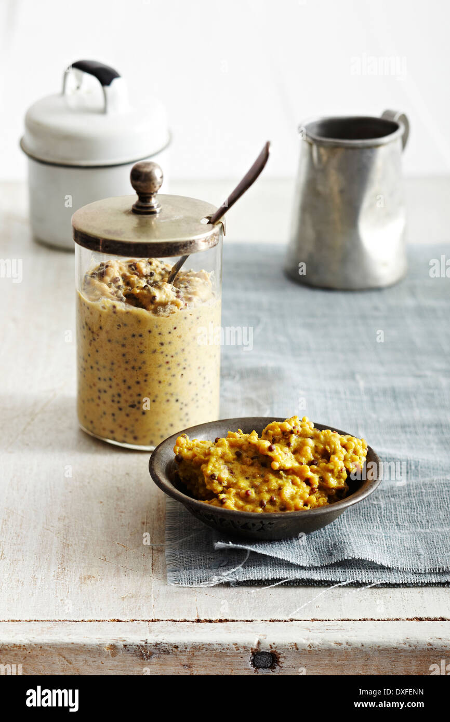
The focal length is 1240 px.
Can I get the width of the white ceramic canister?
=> about 0.116m
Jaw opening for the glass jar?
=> about 0.074m
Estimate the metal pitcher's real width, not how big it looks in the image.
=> about 0.077m
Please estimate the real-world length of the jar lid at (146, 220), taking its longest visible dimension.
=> about 0.075m
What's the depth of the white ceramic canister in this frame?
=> about 0.885m
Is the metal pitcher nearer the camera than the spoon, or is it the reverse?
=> the spoon
